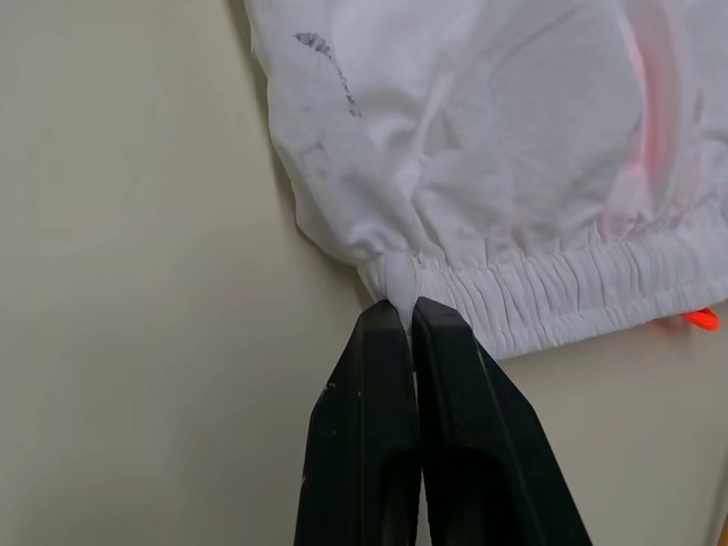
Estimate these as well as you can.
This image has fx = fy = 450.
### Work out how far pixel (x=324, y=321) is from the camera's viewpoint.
Its depth is about 0.108m.

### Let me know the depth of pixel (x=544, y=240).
Estimated at 0.116m.

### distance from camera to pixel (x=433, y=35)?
Looks like 0.113m.

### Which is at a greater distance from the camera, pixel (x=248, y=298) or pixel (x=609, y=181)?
Pixel (x=609, y=181) is more distant.

